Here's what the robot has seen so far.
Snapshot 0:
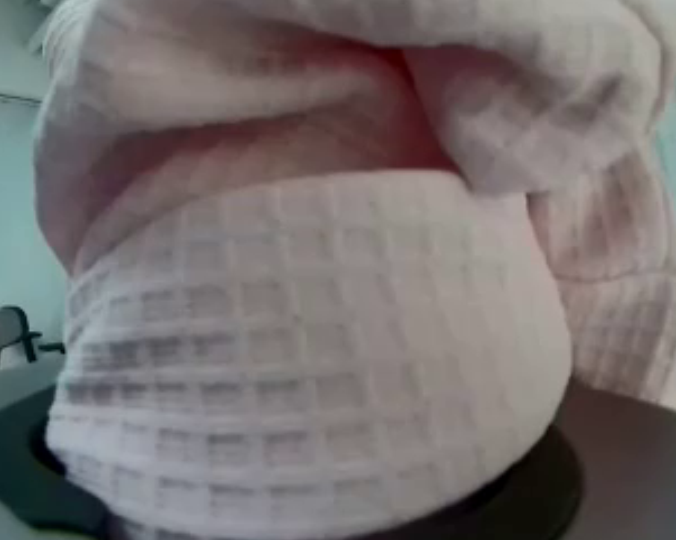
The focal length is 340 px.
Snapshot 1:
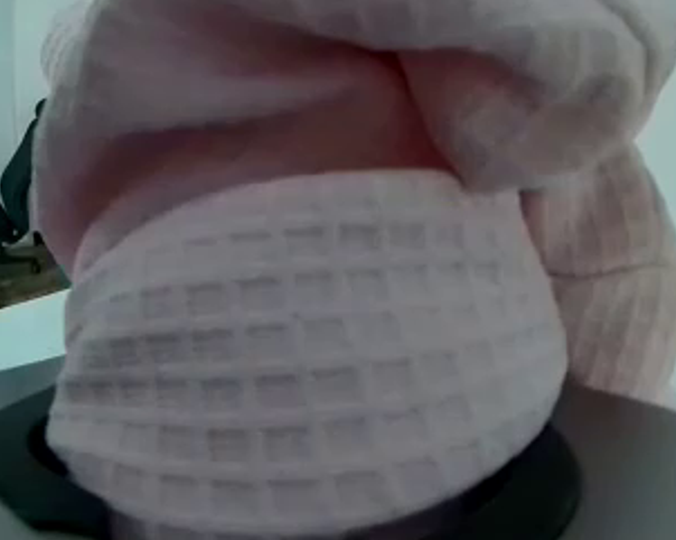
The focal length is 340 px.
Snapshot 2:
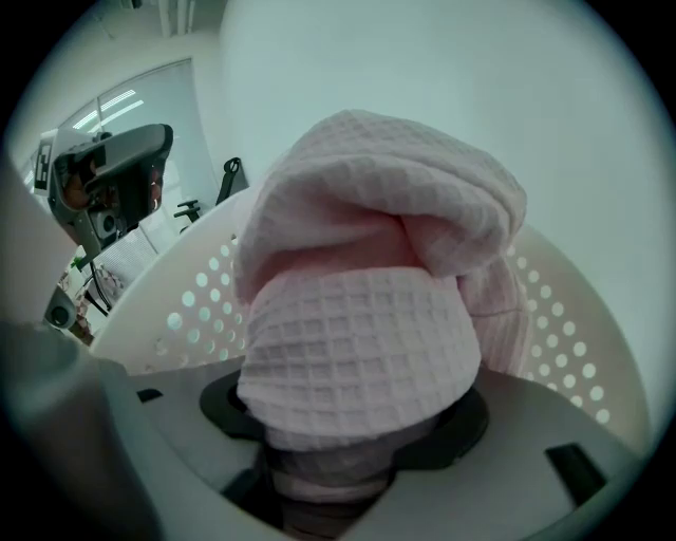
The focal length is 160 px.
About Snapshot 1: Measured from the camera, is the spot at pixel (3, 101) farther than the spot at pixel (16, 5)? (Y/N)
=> Y
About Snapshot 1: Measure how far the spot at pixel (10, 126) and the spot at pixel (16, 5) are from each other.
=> ~0.70 m
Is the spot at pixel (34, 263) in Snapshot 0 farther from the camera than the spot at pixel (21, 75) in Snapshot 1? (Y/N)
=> Y
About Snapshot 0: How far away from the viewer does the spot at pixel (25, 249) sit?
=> ~1.61 m
